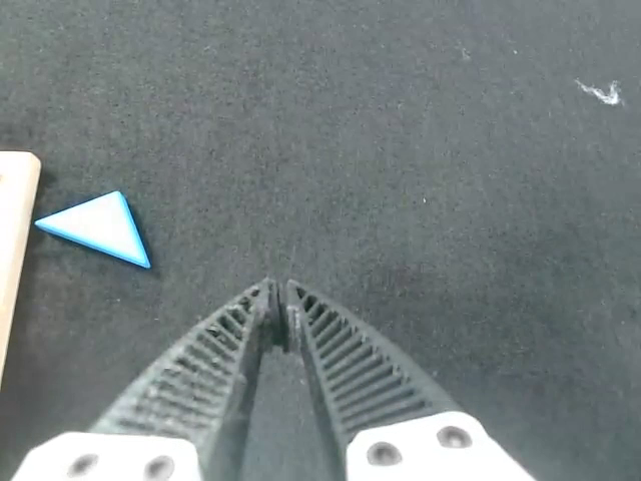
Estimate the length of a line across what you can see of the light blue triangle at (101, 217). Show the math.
True size ≈ 2.4 cm
Endpoints: (91, 248), (111, 192)
Apparent size = √((111 - 91)² + (248 - 192)²) = 59 px
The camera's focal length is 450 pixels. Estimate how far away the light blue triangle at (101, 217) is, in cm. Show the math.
Distance = focal length · true size / apparent size = 450 · 2.4 / 59 = 18.3 cm
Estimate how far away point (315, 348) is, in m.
0.104
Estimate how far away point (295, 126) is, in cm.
21.0
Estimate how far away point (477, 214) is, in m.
0.201
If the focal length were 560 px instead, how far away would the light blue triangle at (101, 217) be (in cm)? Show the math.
Distance = focal length · true size / apparent size = 560 · 2.4 / 59 = 22.8 cm
